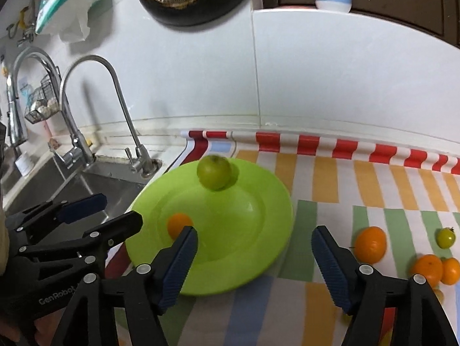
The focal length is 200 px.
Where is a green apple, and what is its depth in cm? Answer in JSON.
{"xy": [214, 172], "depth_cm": 27.9}
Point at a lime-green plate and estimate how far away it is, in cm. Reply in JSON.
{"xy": [267, 210], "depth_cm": 24.7}
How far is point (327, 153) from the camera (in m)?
0.34
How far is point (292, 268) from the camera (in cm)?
19.6
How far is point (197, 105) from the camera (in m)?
0.37
